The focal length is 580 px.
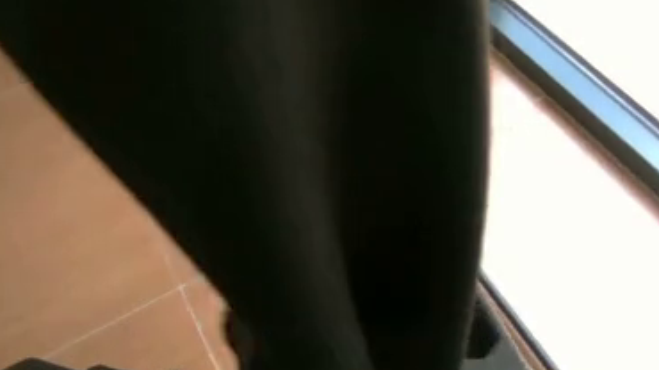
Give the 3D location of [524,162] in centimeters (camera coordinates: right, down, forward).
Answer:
(43.8, -4.9, 130.6)

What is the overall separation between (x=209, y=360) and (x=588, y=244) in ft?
2.601

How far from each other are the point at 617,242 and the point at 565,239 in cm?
9.9

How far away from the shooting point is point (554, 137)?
133.3 centimetres

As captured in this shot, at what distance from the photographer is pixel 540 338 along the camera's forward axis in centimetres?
108.0

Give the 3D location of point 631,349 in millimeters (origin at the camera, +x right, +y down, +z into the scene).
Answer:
(552, 301, 1051)

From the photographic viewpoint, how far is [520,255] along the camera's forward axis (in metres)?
1.179

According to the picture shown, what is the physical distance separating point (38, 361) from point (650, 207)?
3.955ft

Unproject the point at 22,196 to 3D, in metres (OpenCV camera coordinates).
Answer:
(-0.739, 0.028, 1.367)

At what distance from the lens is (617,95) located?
1341mm

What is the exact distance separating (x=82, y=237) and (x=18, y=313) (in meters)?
0.208

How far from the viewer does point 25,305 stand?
119.7 cm

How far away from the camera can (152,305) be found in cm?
117.8

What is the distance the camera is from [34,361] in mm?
913

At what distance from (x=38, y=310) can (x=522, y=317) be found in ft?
3.238

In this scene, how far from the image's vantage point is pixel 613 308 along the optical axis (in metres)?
1.096

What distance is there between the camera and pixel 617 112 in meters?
1.298

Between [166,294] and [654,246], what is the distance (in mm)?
996
